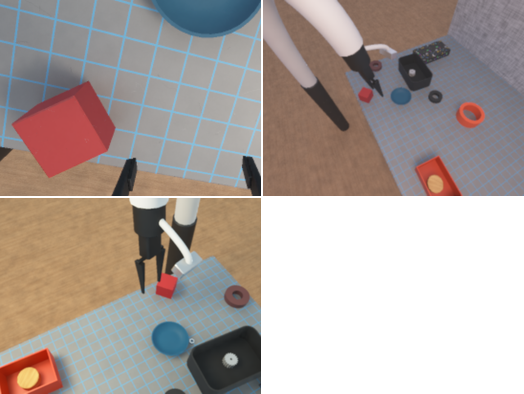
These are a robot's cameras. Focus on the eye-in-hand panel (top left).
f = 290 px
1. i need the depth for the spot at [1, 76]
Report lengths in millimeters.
276
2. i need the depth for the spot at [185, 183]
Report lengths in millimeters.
968
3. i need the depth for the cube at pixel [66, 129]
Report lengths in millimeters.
229
